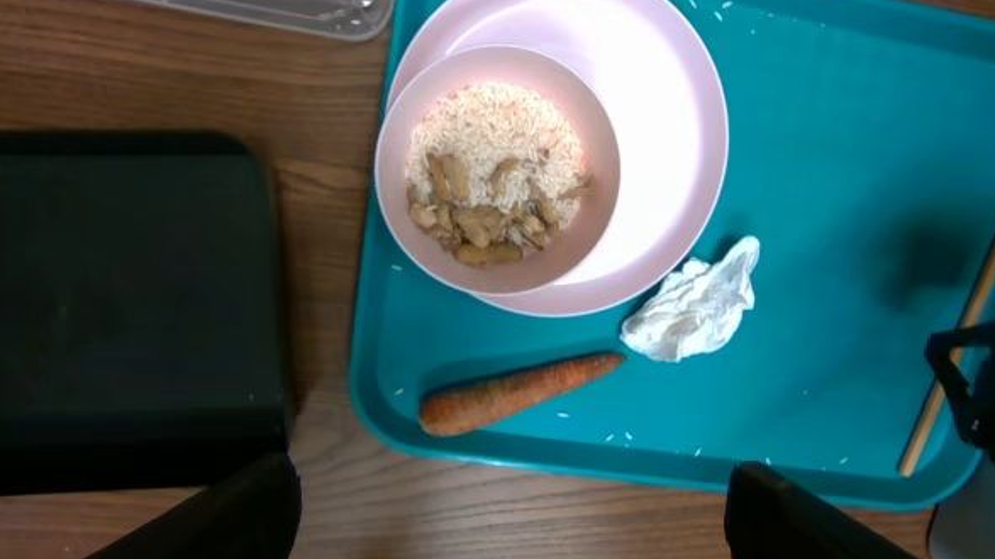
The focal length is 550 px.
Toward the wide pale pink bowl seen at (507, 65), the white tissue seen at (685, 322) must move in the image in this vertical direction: up.
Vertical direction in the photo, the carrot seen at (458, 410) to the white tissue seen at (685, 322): up.
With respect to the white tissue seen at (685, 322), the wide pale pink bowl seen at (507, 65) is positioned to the left in the frame.
